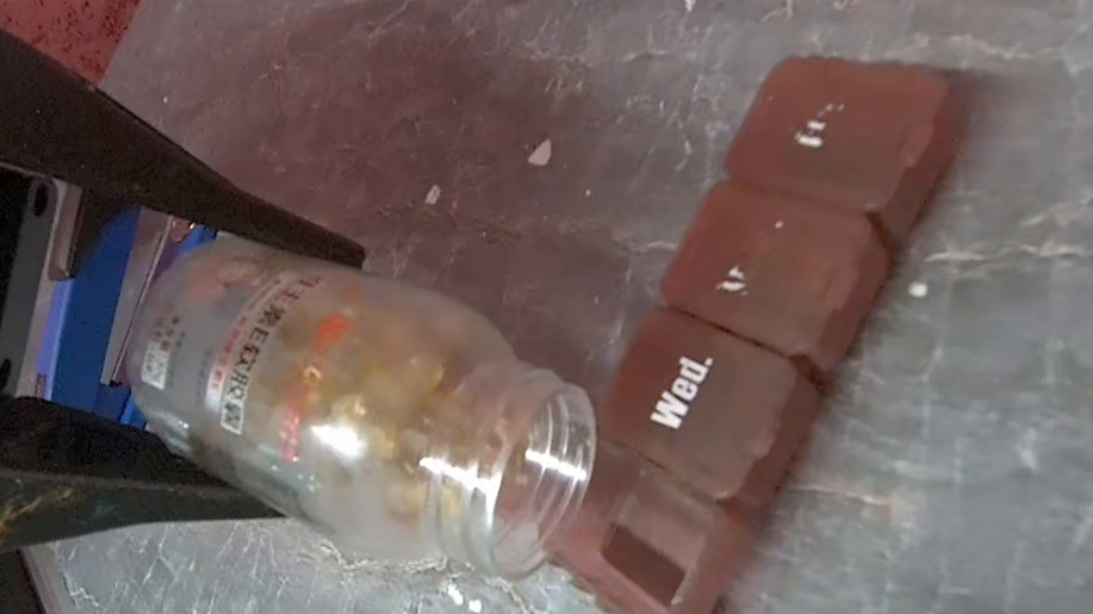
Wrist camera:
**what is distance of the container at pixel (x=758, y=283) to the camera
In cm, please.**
15.9 centimeters

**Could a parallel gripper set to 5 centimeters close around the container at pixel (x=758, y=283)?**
Yep

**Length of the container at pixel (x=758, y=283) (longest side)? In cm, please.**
11.3 centimeters

